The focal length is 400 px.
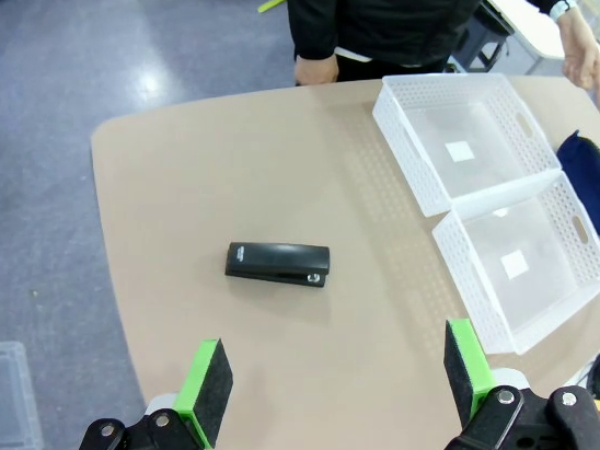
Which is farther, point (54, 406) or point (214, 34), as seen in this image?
point (214, 34)

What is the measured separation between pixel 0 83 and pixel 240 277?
1875 mm

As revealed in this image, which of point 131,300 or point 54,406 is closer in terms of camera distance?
point 131,300

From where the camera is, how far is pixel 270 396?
0.413 meters

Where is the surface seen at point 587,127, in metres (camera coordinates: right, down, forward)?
(0.728, -0.249, 0.804)

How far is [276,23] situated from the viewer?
196.9 cm

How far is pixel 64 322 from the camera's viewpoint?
1.163 meters

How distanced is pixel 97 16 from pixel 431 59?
1864 mm

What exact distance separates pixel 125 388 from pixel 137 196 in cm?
94.2

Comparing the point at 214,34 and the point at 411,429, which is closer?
the point at 411,429

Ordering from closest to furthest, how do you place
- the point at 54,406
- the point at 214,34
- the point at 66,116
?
the point at 54,406
the point at 66,116
the point at 214,34

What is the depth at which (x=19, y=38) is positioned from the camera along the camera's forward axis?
1.593m

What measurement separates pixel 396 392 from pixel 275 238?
0.797ft

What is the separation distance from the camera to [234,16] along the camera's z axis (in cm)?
193.4

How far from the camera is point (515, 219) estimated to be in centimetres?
60.0

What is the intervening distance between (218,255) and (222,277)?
0.027 m

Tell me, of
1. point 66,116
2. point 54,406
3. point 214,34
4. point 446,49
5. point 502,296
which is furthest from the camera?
point 214,34

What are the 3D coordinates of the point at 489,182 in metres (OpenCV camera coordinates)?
(0.321, -0.073, 0.620)

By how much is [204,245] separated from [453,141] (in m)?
0.444

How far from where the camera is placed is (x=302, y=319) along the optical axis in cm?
45.8

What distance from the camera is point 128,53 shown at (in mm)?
1692

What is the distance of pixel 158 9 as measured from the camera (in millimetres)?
1861

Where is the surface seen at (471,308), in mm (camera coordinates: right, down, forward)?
(232, 113, 498)
